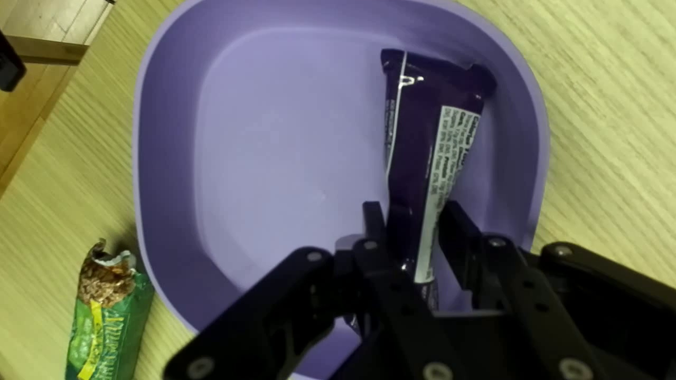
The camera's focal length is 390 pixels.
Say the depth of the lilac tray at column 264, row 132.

20 cm

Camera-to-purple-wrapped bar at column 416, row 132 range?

14 cm

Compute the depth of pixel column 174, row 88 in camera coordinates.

19 cm

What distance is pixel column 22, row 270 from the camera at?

28 cm

